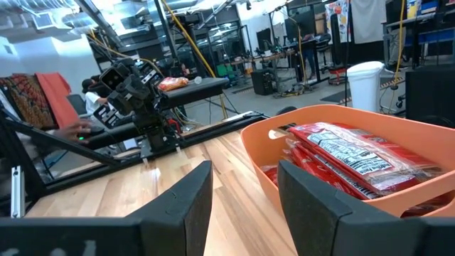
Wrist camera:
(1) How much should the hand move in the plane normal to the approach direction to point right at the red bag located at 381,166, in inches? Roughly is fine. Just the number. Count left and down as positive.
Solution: (-6, 3)
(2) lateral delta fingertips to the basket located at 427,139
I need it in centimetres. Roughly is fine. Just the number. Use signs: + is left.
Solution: -23
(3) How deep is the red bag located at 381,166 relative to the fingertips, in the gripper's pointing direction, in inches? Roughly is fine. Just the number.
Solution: 5
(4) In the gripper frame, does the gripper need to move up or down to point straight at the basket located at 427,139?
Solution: down
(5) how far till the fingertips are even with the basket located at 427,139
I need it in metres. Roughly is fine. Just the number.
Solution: 0.15
